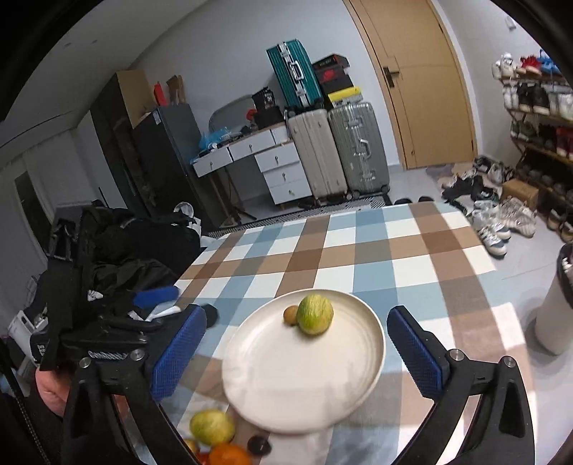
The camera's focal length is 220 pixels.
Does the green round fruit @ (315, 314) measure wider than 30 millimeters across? yes
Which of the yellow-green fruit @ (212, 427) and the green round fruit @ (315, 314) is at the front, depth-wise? yellow-green fruit
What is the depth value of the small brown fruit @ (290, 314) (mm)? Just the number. 285
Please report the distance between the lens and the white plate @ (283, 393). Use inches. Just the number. 8.3
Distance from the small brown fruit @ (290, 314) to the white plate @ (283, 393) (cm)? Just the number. 10.7
